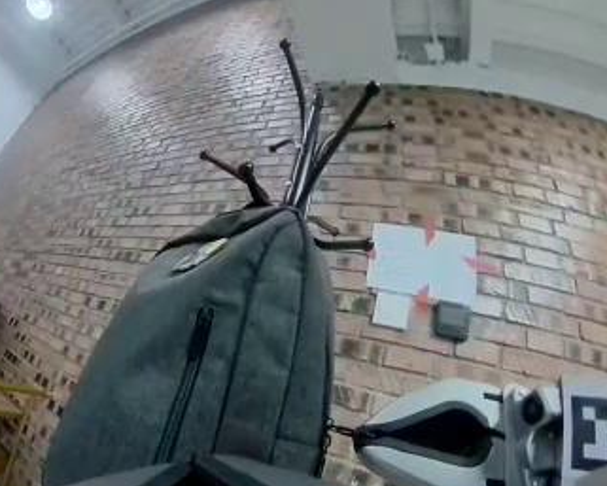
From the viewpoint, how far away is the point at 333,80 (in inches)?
54.55

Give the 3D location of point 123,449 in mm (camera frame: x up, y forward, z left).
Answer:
(-149, 141, 121)

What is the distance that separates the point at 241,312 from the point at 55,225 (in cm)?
175.0

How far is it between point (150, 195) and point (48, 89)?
464.1 centimetres

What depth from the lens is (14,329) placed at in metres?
0.907

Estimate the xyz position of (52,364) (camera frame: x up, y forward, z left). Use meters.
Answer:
(-0.460, 0.775, 1.003)

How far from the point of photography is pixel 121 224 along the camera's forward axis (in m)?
1.142

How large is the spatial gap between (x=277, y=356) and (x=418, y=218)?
0.813 metres

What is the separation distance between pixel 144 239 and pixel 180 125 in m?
0.765

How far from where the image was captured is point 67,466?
0.434 feet

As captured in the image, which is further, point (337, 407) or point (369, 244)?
point (337, 407)

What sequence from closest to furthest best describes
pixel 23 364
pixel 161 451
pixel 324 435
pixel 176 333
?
pixel 161 451, pixel 324 435, pixel 176 333, pixel 23 364

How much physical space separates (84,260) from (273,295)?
1.291 m

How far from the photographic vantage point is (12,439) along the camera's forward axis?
0.548 m

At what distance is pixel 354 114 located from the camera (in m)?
0.419

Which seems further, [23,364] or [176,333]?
[23,364]

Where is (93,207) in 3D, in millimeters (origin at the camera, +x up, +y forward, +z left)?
(258, 1274, 1078)

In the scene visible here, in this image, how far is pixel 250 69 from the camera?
1.664m

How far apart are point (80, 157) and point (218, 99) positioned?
43.07 inches

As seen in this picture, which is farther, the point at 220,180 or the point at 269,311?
the point at 220,180

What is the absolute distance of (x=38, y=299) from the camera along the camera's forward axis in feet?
3.249

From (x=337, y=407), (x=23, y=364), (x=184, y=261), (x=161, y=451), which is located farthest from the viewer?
(x=23, y=364)

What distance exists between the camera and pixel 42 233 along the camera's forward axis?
4.223 ft
